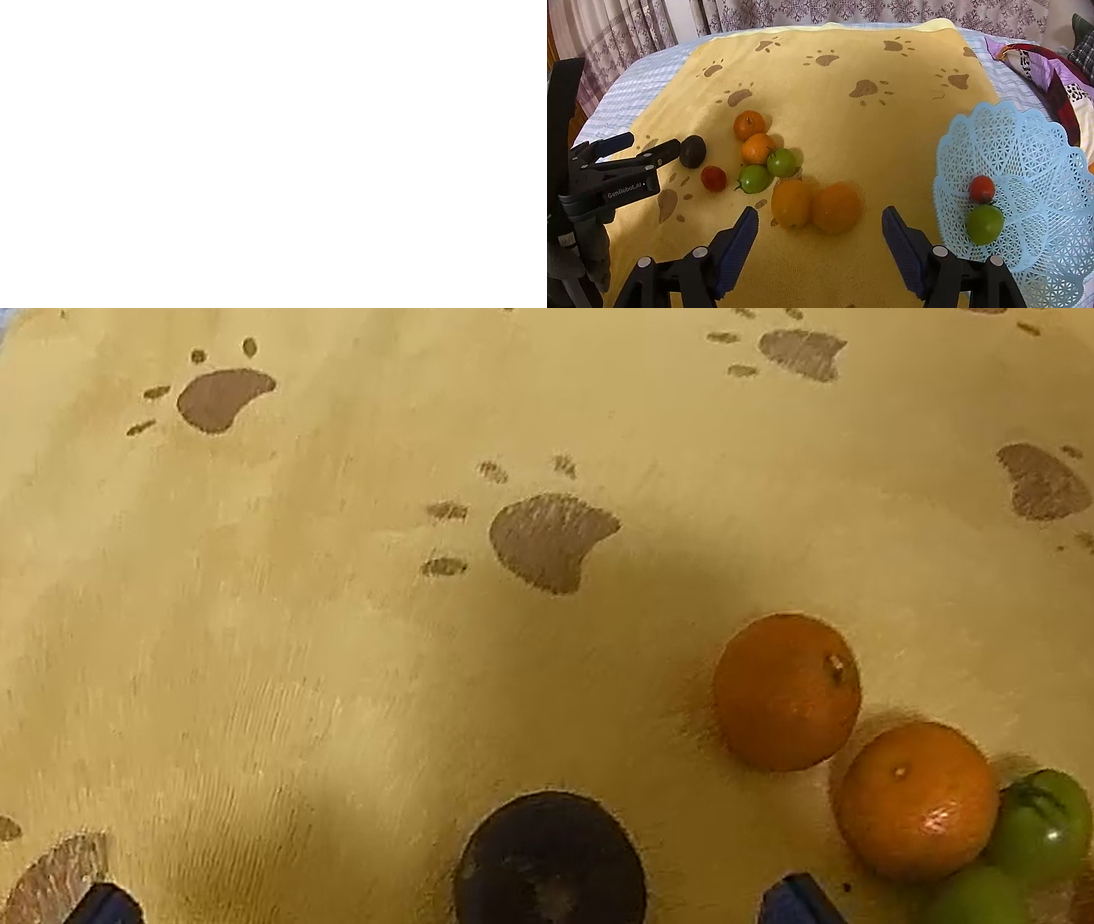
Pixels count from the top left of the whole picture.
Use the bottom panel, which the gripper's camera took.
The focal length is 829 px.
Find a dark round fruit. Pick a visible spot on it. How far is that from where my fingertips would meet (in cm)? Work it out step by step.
Where the fingertips would meet: at (449, 873), depth ≈ 13.1 cm
Dark round fruit: at (551, 891), depth ≈ 15.3 cm
Forward = object depth - fingertip depth = 15.3 - 13.1 = 2.2 cm
Right of the fingertips ≈ 2.0 cm
Down from the fingertips ≈ 1.0 cm
Total distance = √(forward² + right² + down²) = √(2.2² + 2.0² + 1.0²) = 3.1 cm
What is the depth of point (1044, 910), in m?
0.156
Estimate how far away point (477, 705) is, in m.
0.207
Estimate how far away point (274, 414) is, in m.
0.299
